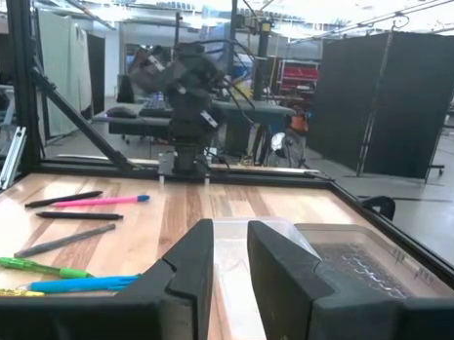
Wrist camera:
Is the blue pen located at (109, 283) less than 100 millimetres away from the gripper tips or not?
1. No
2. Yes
1. No
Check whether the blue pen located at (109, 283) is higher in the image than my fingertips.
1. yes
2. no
2. no
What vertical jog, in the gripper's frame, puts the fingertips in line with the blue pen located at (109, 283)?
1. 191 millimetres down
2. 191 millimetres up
1. 191 millimetres down
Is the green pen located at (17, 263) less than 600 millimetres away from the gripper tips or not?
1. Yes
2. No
1. Yes
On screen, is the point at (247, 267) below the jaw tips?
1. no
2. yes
2. yes
